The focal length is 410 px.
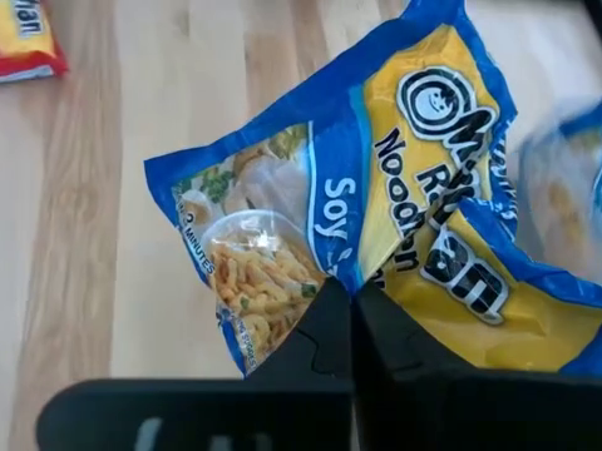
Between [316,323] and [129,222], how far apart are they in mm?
214

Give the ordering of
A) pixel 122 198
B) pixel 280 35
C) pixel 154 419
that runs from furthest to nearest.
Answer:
pixel 280 35 → pixel 122 198 → pixel 154 419

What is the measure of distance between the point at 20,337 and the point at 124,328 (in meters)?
0.054

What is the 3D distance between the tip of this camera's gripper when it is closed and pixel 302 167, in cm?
4.1

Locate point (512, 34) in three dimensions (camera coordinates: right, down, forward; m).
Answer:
(0.224, -0.202, 0.426)

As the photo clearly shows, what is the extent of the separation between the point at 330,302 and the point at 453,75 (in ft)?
0.265

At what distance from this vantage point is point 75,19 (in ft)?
0.991

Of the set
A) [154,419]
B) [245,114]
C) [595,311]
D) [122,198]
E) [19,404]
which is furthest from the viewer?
[245,114]

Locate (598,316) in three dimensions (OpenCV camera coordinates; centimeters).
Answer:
(7.7, 2.4, 10.4)

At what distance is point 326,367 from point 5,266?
0.243 meters

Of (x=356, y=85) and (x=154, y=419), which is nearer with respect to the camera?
(x=154, y=419)

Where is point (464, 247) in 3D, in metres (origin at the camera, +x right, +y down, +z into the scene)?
(0.046, 0.006, 0.114)

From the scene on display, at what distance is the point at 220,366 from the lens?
0.240m

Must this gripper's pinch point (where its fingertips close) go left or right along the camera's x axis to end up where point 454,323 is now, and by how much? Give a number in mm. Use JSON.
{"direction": "right", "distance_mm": 33}

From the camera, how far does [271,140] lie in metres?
0.132

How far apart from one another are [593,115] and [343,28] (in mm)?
214

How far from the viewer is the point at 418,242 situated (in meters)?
0.115

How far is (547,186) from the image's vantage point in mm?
283

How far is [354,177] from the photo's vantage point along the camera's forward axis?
0.120 meters

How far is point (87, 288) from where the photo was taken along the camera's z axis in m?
0.237

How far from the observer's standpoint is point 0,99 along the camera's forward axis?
26.6 cm

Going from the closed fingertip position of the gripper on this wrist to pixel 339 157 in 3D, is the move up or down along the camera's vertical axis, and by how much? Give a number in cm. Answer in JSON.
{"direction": "up", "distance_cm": 3.9}

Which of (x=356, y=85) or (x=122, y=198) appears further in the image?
(x=122, y=198)

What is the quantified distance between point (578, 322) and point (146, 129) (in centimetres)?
27.1

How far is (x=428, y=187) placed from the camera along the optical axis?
0.114 meters

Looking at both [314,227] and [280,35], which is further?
[280,35]

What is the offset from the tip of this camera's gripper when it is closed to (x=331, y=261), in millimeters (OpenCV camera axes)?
(-2, -9, 5)
